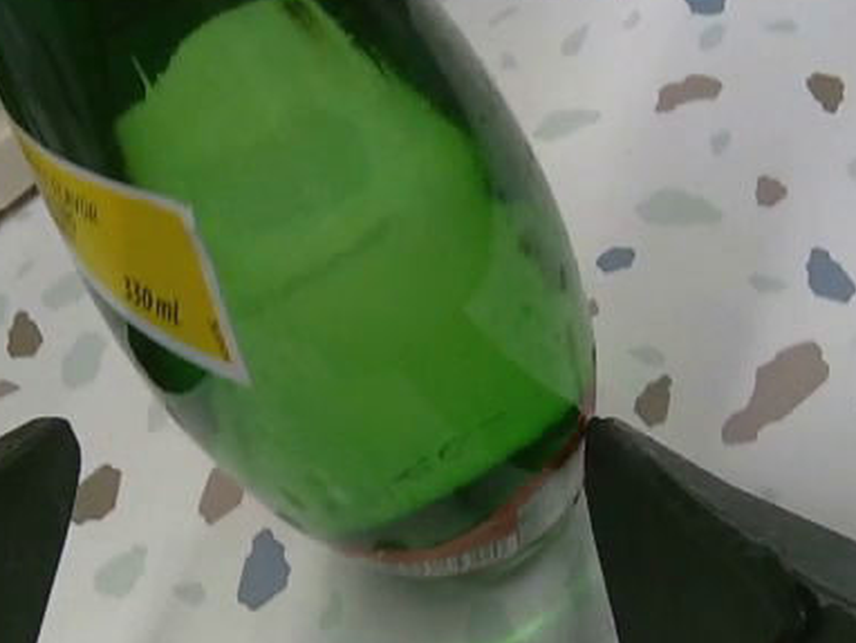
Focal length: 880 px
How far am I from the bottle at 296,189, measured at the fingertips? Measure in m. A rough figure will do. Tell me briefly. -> The separation between the fingertips and the bottle at 296,189 measures 0.07 meters.
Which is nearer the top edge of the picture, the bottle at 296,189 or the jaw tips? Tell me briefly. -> The bottle at 296,189 is nearer the top of the picture than the jaw tips.
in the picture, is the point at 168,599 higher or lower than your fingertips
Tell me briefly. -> In the picture, the point at 168,599 appears lower than the fingertips.
